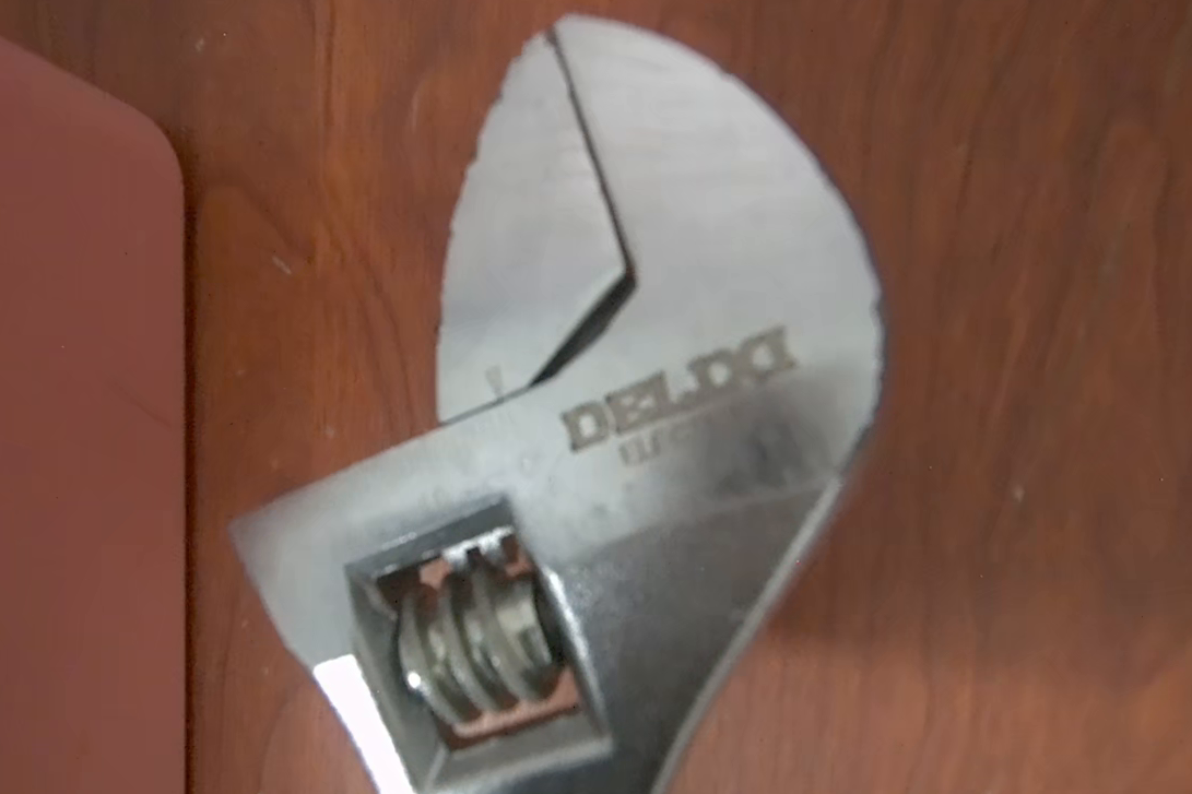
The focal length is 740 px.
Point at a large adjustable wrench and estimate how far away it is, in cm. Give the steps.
Pixel: (523, 587)
Edge pixels: (298, 491), (740, 651)
Size in pixels = √((740 − 298)² + (651 − 491)²) = 470 px
True size ≈ 4.3 cm
Distance = focal length × true size ÷ size in pixels = 740 × 4.3 ÷ 470 = 6.8 cm
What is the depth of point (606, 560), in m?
0.066
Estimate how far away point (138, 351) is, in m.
0.115
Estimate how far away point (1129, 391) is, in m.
0.107
